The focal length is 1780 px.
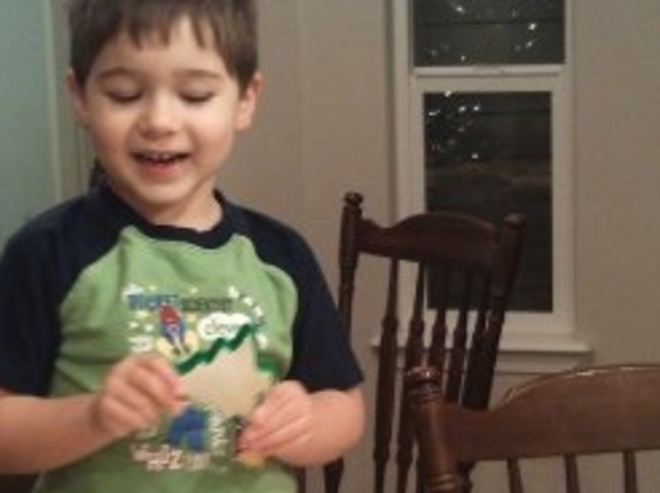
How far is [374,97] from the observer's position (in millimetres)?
3618

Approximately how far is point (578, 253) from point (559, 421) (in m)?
1.86

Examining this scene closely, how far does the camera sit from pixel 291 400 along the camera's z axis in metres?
1.35

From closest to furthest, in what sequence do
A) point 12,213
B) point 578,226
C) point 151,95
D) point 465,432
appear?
point 151,95, point 465,432, point 578,226, point 12,213

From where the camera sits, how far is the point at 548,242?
3.58 m

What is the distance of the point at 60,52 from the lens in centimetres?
533

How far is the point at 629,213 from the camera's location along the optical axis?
11.3 ft

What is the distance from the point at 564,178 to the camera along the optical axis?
11.6 ft

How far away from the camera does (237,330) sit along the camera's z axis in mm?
1432

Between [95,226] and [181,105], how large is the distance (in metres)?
0.16

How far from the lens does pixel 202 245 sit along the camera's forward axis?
1453mm

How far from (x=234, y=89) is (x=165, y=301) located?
7.0 inches

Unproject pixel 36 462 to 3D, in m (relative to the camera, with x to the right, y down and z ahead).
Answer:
(-0.23, 0.17, 1.36)

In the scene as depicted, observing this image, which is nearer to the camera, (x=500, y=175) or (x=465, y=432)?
(x=465, y=432)

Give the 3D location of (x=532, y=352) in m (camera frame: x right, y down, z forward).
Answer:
(0.41, 0.21, 3.58)

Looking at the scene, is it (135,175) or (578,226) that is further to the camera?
(578,226)

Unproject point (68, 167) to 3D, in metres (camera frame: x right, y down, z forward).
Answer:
(-0.77, -0.23, 5.23)

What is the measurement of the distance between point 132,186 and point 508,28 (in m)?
2.28

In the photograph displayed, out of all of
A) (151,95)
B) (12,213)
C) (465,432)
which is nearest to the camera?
(151,95)

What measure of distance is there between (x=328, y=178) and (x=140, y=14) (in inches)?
92.5

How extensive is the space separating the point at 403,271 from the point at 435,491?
2081 mm

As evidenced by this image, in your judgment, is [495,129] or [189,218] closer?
[189,218]

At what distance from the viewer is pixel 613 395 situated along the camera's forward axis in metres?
1.70
